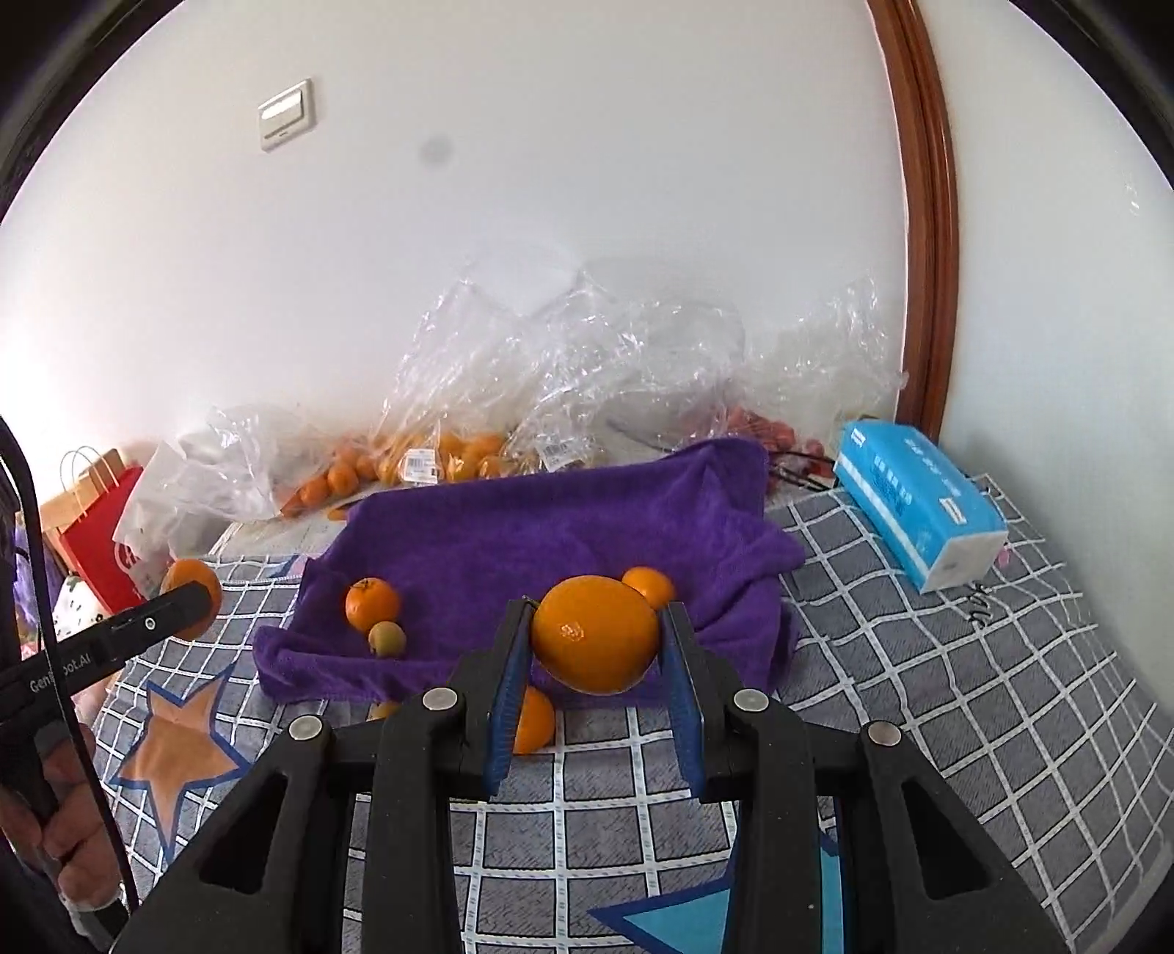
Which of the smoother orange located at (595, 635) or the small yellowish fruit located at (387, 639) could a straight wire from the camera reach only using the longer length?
the small yellowish fruit
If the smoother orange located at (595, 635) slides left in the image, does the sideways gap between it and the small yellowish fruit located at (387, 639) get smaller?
yes
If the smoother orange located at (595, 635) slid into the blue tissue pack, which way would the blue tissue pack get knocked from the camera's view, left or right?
right
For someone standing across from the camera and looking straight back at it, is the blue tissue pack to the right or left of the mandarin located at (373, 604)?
left
